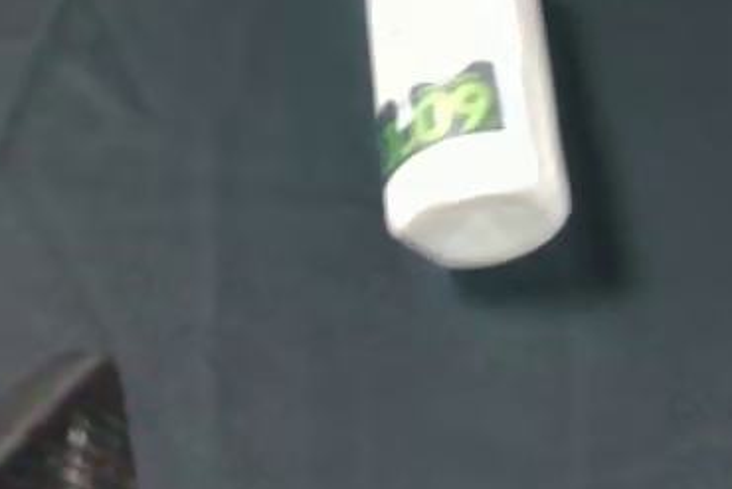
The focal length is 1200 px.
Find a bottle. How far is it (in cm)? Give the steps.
Position in the image: (461, 68)
Edge pixels: (372, 64), (545, 42)
Size in pixels = √((545 − 372)² + (64 − 42)²) = 174 px
True size ≈ 5.7 cm
Depth = focal length × true size ÷ size in pixels = 1200 × 5.7 ÷ 174 = 39.3 cm
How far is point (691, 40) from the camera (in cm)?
42.7
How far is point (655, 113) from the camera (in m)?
0.409
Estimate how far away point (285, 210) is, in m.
0.395
